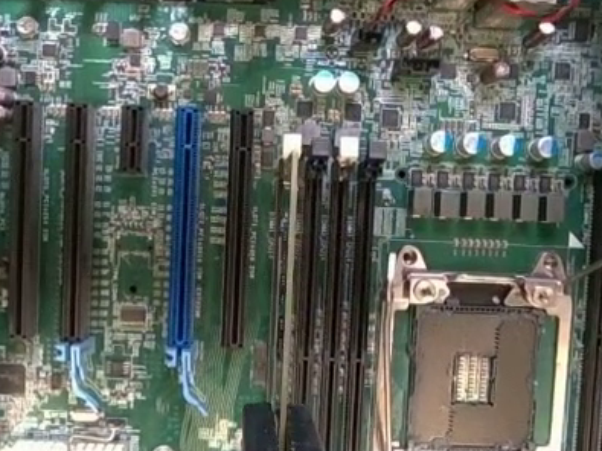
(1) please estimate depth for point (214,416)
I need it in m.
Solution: about 0.228 m
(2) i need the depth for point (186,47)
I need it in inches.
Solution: about 9.0 in
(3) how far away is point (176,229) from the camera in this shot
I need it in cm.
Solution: about 22.3 cm
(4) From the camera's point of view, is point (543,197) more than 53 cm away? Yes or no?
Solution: no
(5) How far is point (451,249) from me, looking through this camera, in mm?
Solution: about 242 mm
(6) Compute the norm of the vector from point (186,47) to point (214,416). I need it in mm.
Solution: about 143 mm
